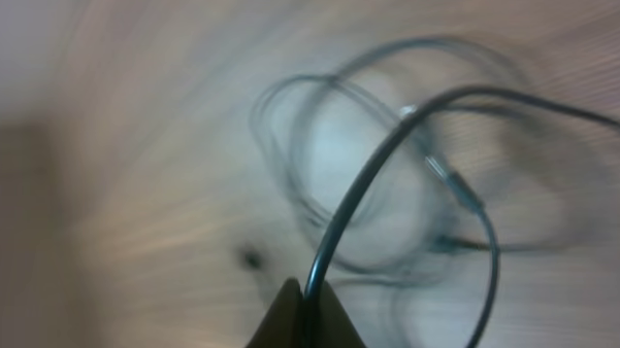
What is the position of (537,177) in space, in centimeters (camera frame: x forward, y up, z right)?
(18.1, -0.2, 12.4)

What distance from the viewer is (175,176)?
42.6 cm

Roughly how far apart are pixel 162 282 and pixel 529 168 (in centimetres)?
50.5

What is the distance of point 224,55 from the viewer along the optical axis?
0.327 meters

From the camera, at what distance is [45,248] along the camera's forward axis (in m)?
0.766

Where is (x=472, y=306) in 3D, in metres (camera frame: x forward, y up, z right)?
(0.216, -0.086, 0.105)

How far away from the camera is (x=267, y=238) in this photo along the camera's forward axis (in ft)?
1.091

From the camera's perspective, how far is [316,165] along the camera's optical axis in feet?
0.911

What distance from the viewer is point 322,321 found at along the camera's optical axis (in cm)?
6.8

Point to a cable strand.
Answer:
(374, 168)

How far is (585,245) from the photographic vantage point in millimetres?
173

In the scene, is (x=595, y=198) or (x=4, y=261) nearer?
(x=595, y=198)

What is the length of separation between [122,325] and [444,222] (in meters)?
0.702

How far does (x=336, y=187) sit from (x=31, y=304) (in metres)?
0.825

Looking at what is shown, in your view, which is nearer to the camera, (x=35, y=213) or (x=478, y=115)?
(x=478, y=115)

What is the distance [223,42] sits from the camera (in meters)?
0.325

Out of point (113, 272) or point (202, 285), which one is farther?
point (113, 272)

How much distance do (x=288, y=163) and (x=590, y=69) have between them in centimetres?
21.1
